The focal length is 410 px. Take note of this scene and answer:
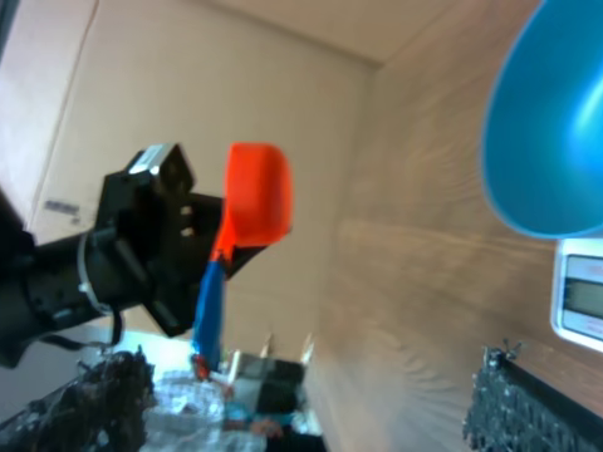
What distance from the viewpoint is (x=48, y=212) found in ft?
2.733

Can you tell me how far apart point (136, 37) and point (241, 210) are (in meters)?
0.759

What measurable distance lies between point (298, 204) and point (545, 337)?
689 mm

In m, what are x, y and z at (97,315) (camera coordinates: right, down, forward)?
(-0.120, 0.053, 0.244)

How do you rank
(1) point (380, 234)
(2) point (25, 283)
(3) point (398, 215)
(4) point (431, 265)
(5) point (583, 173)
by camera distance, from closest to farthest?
1. (2) point (25, 283)
2. (5) point (583, 173)
3. (4) point (431, 265)
4. (3) point (398, 215)
5. (1) point (380, 234)

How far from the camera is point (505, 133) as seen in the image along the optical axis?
29.1 centimetres

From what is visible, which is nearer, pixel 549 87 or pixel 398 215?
pixel 549 87

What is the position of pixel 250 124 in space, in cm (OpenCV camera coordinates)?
(-11.1, -22.4, 90.8)

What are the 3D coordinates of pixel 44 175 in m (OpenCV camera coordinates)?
(-0.503, -0.100, 0.815)

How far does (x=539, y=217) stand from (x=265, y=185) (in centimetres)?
17.7

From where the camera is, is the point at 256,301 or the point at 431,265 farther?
the point at 256,301

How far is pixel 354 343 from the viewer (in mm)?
707

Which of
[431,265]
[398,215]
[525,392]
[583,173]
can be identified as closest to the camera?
[525,392]

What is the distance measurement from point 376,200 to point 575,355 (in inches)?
19.46

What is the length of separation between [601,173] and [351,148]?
0.740 m

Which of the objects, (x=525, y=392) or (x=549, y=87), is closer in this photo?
(x=525, y=392)

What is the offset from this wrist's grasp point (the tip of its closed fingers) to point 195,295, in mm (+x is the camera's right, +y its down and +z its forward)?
(-67, 8, 155)

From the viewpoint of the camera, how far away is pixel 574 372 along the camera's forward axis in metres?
0.288

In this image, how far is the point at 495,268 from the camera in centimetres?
39.6

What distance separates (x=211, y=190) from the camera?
2.958ft

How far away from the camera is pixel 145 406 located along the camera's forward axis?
9.3cm

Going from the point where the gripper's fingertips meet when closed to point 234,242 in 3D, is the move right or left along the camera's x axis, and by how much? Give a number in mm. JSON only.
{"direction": "left", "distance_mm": 42}

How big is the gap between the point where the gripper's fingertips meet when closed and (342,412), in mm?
659

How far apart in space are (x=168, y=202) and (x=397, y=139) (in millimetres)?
546

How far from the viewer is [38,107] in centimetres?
79.6

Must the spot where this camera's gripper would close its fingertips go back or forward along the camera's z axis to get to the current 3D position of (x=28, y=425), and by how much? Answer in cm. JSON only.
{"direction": "back", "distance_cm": 3.3}

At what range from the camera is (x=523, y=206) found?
0.267 metres
